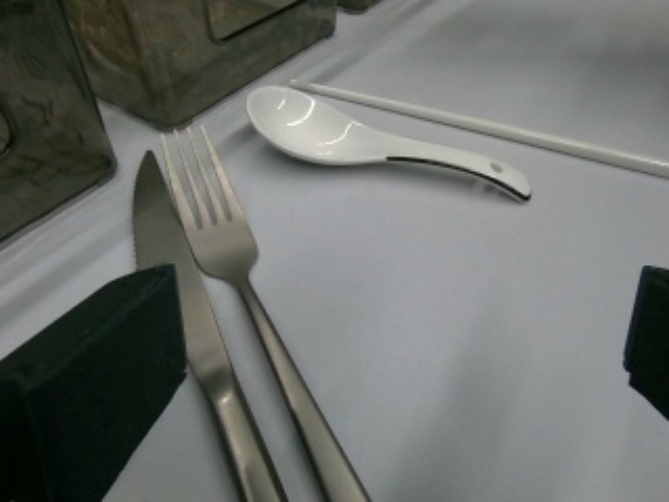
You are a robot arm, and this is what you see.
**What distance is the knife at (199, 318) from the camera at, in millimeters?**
Approximately 155 mm.

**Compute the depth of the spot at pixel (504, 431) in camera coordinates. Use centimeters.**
I'd say 13.8 cm.

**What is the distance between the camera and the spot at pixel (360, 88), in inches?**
I'd say 10.3 in.

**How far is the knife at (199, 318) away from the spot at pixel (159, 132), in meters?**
I get 0.112 m.

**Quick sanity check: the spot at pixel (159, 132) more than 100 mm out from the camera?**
yes

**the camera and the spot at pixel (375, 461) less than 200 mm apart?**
yes

